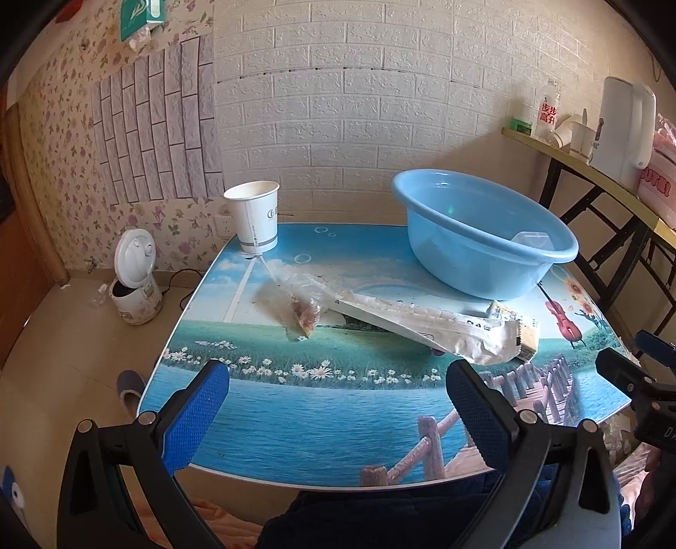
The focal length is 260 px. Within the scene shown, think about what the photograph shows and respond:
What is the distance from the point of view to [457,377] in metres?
0.094

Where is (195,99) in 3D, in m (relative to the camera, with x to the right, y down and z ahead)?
(-0.441, -0.580, 0.561)

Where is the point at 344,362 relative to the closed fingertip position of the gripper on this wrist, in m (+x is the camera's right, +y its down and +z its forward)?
(0.006, 0.028, 0.078)

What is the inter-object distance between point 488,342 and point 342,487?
0.150 metres

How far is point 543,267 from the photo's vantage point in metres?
0.211

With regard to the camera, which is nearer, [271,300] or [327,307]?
[327,307]

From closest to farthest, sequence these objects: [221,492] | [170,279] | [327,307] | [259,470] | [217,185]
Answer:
[259,470] → [327,307] → [221,492] → [217,185] → [170,279]

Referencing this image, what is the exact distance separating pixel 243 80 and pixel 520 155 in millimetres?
874

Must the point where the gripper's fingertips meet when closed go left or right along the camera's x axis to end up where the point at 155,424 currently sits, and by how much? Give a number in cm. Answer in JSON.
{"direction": "left", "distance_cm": 5.7}

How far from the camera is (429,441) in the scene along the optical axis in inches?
6.03

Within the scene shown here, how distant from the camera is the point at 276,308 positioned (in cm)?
25.7

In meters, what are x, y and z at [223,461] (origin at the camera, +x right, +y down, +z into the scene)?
(-0.079, 0.121, 0.138)

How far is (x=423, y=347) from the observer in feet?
0.719

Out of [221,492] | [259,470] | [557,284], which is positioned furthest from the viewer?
[221,492]

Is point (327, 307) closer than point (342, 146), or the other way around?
point (327, 307)

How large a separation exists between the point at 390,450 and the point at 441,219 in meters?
0.188

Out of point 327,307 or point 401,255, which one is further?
point 401,255

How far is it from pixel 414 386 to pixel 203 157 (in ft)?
2.863

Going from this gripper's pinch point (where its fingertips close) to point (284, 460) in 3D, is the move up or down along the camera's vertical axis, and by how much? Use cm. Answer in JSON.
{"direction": "down", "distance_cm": 8.2}

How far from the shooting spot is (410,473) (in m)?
0.135

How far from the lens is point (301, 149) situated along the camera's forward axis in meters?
0.683

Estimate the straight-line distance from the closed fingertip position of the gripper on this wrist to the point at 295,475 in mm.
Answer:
93

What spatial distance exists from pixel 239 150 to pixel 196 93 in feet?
0.850

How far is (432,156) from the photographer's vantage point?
664mm

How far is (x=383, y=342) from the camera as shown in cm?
22.4

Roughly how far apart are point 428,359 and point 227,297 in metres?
0.214

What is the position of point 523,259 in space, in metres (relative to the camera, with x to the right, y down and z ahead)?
(0.172, -0.025, 0.194)
